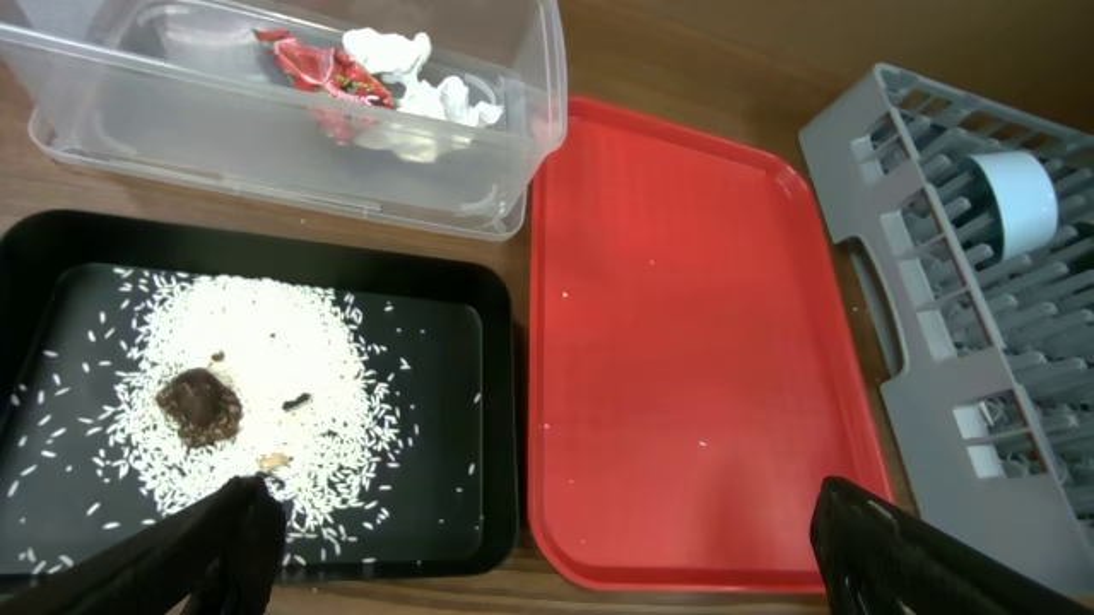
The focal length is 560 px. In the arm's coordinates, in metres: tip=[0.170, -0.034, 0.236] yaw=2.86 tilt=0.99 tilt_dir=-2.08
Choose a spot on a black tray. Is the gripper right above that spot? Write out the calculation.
Black tray: pixel (62, 248)
Spot straight below the gripper: (397, 572)
Offset right in the picture ≈ -0.203 m
Offset up in the picture ≈ 0.155 m
Picture right, in the arm's axes = (cos(yaw), sin(yaw)) = (cos(2.86), sin(2.86)) = (-0.961, 0.278)
Picture up, in the arm's axes = (-sin(yaw), cos(yaw)) = (-0.278, -0.961)
Move = offset right × picture right + offset up × picture up = -0.203 × (-0.961, 0.278) + 0.155 × (-0.278, -0.961) = (0.152, -0.205) m
Target = tip + move = (0.170, -0.034) + (0.152, -0.205) = (0.322, -0.239) m
Distance to move = √(0.152² + (-0.205)²) = 0.255 m
Lined up (within 0.02 m)? 0.255 ≥ 0.02, so no
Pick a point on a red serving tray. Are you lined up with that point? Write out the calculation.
Red serving tray: pixel (701, 407)
Spot straight below the gripper: (397, 572)
Offset right in the picture ≈ 0.209 m
Offset up in the picture ≈ 0.119 m
Picture right, in the arm's axes = (cos(yaw), sin(yaw)) = (cos(2.86), sin(2.86)) = (-0.961, 0.278)
Picture up, in the arm's axes = (-sin(yaw), cos(yaw)) = (-0.278, -0.961)
Move = offset right × picture right + offset up × picture up = 0.209 × (-0.961, 0.278) + 0.119 × (-0.278, -0.961) = (-0.234, -0.056) m
Target = tip + move = (0.170, -0.034) + (-0.234, -0.056) = (-0.064, -0.090) m
Distance to move = √((-0.234)² + (-0.056)²) = 0.241 m
Lined up (within 0.02 m)? 0.241 ≥ 0.02, so no
